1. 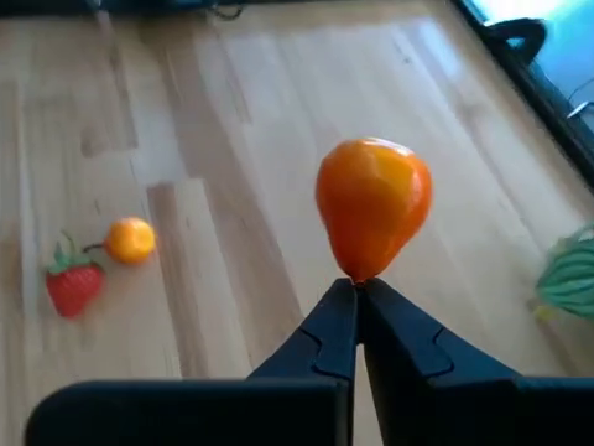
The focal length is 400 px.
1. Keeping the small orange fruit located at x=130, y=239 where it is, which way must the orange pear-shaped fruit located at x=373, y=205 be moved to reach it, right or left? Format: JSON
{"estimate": "left"}
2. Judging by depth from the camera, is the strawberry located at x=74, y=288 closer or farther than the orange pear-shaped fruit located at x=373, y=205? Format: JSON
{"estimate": "farther"}
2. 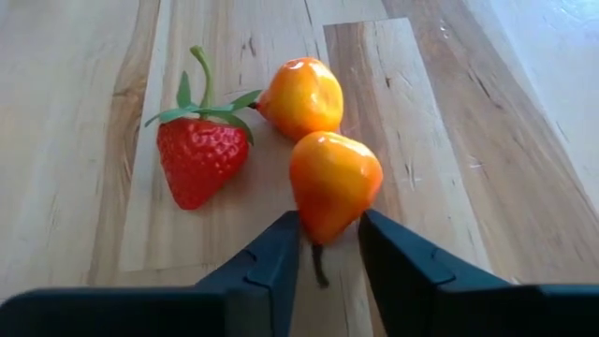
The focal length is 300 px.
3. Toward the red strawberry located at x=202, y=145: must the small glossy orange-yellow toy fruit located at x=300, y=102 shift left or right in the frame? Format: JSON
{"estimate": "left"}
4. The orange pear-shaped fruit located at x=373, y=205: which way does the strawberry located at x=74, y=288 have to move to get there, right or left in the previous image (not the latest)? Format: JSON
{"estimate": "right"}
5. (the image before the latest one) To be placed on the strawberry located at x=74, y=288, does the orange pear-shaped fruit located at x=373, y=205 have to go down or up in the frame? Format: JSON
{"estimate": "down"}
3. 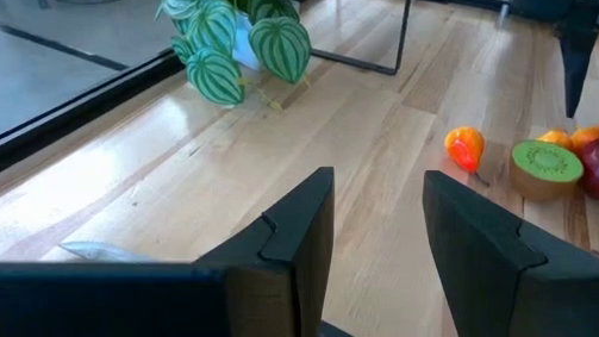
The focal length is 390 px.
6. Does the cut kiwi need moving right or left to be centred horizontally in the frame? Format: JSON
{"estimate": "left"}
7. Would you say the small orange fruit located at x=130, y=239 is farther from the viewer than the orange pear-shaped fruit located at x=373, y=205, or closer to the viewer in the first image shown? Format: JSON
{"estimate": "farther"}
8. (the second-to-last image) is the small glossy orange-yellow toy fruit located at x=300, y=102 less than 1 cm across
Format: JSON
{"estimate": false}
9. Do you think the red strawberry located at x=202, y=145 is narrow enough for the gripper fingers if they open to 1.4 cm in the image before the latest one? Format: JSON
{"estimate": false}
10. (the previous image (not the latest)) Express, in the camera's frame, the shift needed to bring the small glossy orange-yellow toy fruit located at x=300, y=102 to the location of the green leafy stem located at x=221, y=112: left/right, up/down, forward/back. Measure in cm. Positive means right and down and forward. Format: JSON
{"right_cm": -2.8, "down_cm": 0.2, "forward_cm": 0.6}
